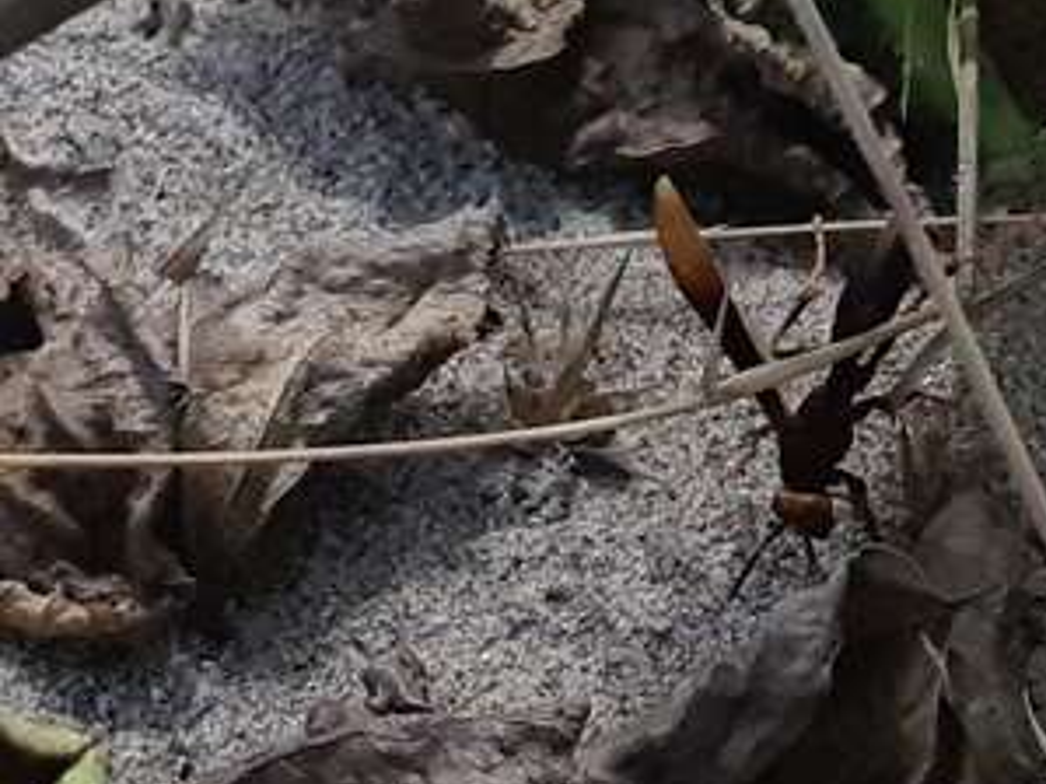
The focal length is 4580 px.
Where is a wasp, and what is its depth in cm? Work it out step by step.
Location: (827, 400)
Edge pixels: (666, 180), (872, 533)
Apparent size = sqrt((872 - 666)**2 + (533 - 180)**2) = 409 px
Real size ~ 2.6 cm
Depth = focal length * real size / apparent size = 4580 * 2.6 / 409 = 29.1 cm
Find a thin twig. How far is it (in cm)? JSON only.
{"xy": [774, 232], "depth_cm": 30.3}
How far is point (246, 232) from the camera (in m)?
0.313
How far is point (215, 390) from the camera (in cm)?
29.6
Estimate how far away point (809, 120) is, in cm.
31.3
